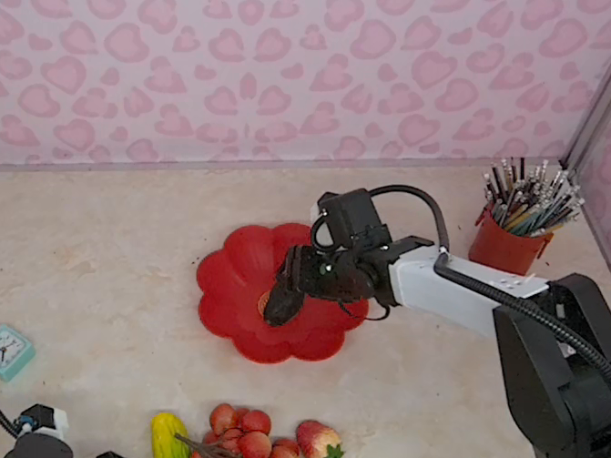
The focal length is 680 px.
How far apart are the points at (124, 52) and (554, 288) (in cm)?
74.2
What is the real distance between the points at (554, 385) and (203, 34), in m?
0.737
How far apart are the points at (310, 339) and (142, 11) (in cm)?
55.5
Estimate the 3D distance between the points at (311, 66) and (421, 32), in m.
0.176
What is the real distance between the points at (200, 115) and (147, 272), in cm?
29.7
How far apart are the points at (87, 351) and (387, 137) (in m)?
0.651
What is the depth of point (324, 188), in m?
1.203
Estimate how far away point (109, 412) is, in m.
0.938
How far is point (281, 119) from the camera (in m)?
1.192
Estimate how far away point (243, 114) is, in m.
1.185
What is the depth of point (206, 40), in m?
1.077
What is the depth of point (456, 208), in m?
1.186
